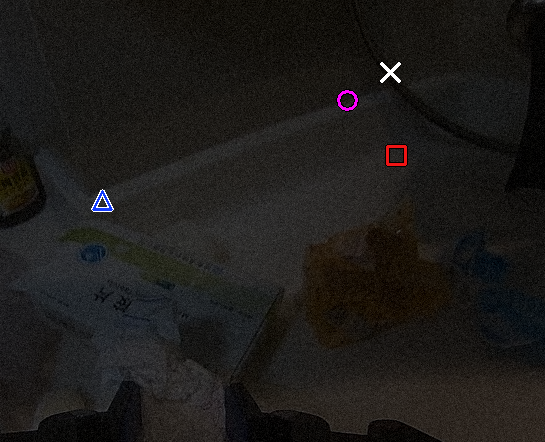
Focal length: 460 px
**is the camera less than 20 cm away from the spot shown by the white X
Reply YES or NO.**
NO

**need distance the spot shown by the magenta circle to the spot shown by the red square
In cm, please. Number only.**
7.5

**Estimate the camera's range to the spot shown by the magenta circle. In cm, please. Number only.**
43.0

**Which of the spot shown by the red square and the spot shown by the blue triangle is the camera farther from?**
spot shown by the red square

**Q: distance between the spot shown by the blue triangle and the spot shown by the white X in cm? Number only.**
29.1

